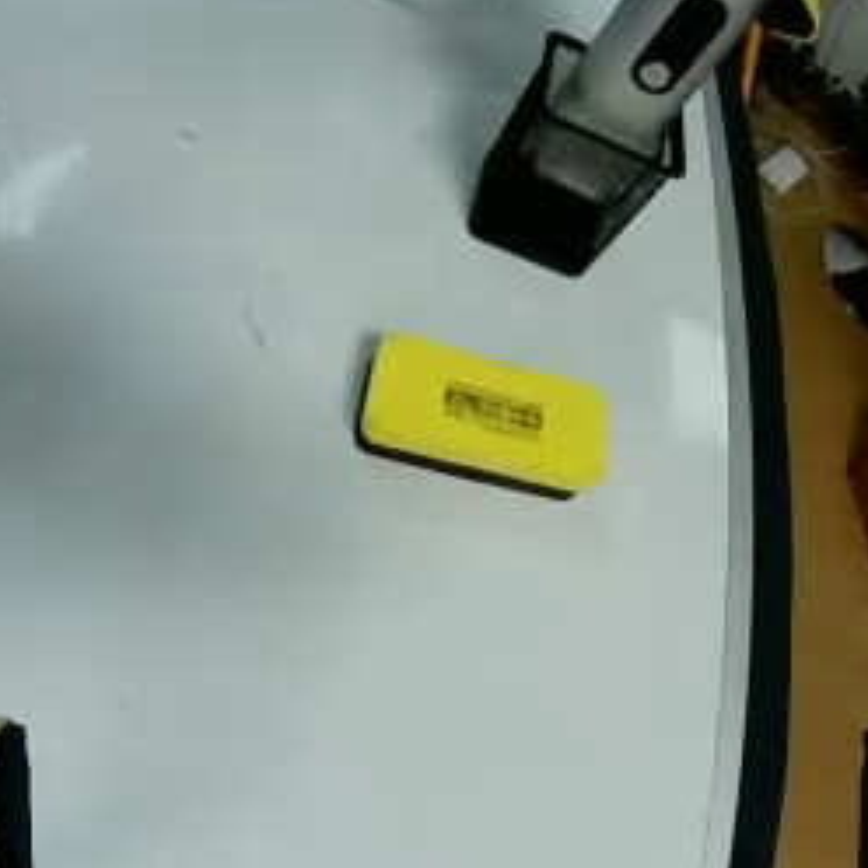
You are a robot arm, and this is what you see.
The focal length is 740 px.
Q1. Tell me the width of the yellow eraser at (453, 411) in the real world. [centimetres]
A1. Maybe 5.3 cm.

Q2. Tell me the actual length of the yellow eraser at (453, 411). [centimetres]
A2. Approximately 10.9 cm.

